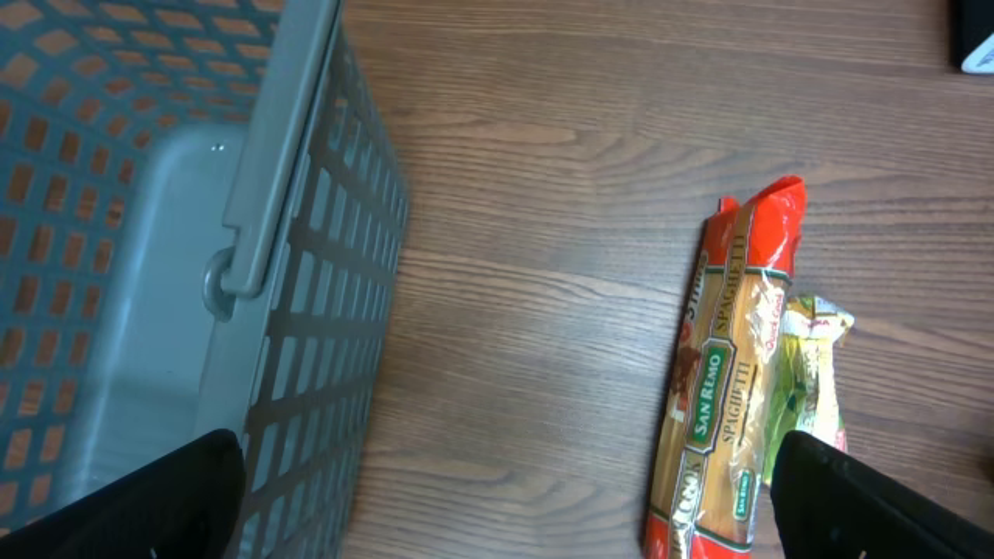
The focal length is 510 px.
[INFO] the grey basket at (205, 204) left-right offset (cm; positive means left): 26.1
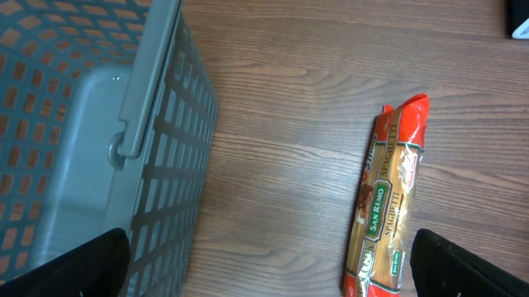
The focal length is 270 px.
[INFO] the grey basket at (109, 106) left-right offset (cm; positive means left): 26.1
